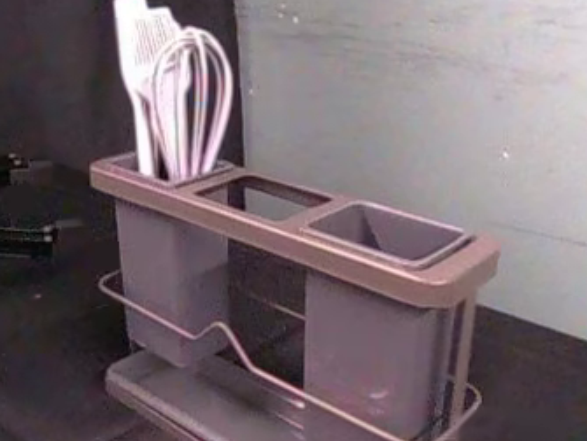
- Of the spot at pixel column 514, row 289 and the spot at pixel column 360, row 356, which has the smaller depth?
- the spot at pixel column 360, row 356
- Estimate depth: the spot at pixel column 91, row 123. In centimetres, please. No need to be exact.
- about 97 centimetres
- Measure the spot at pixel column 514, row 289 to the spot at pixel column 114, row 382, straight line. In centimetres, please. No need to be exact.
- about 60 centimetres
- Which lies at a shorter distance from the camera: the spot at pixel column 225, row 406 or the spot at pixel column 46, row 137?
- the spot at pixel column 225, row 406
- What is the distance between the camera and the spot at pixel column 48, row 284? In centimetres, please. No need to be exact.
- about 59 centimetres
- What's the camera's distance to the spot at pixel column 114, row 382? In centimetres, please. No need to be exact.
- about 45 centimetres
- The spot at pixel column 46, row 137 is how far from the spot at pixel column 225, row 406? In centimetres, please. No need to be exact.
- about 64 centimetres
